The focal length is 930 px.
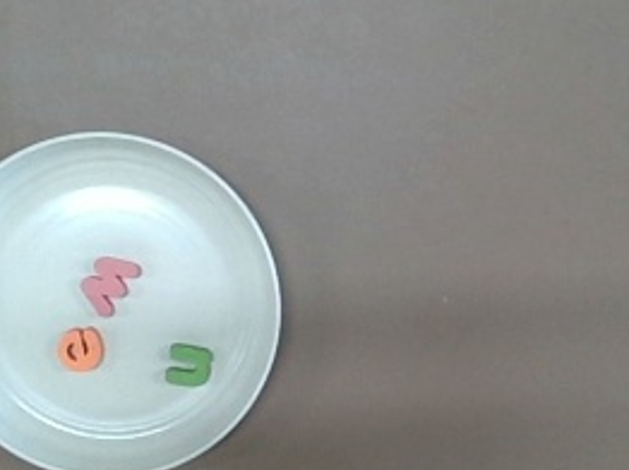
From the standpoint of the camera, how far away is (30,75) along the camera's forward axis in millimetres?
529

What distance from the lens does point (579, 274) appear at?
0.545 m

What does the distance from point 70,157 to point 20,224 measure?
5.1 cm

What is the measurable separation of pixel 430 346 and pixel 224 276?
12.8 centimetres

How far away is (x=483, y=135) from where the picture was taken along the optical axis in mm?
537

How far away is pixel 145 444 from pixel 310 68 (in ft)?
0.779

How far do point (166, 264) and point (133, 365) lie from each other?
6.3cm

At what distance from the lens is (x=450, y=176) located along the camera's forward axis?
1.769 feet

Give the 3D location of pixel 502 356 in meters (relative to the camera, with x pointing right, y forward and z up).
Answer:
(0.111, 0.549, -0.072)

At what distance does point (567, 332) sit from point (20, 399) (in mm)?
324

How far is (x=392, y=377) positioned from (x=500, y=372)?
64 millimetres

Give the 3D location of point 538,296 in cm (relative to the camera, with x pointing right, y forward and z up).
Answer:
(13.2, 54.6, -3.6)

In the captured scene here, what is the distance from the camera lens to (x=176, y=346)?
0.541 metres

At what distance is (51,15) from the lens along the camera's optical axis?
0.526 meters

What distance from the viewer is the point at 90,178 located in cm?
53.0

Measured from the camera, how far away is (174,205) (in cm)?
53.4

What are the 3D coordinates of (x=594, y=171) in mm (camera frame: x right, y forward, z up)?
(162, 540, 37)

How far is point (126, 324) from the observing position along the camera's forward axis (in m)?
0.541
